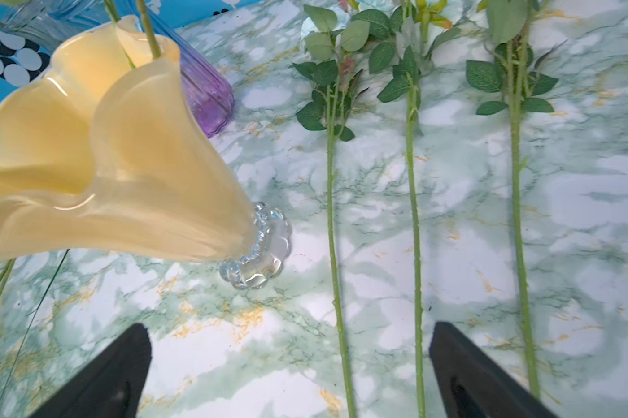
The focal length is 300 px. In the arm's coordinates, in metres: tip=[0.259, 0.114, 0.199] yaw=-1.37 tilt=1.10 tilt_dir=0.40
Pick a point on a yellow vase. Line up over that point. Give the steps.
Yellow vase: pixel (99, 170)
Where the gripper would land: (371, 370)
Error right in the picture ≈ -0.076 m
Error up in the picture ≈ 0.061 m
Picture right, in the arm's axes = (cos(yaw), sin(yaw)) = (cos(-1.37), sin(-1.37)) = (0.199, -0.980)
Picture up, in the arm's axes = (-sin(yaw), cos(yaw)) = (0.980, 0.199)
Move = error right · picture right + error up · picture up = -0.076 · (0.199, -0.980) + 0.061 · (0.980, 0.199) = (0.045, 0.087) m
Target = tip + move = (0.259, 0.114) + (0.045, 0.087) = (0.304, 0.201) m
Distance to move = √(0.045² + 0.087²) = 0.098 m
Lined up before moving (within 0.02 m)? 0.098 ≥ 0.02, so no
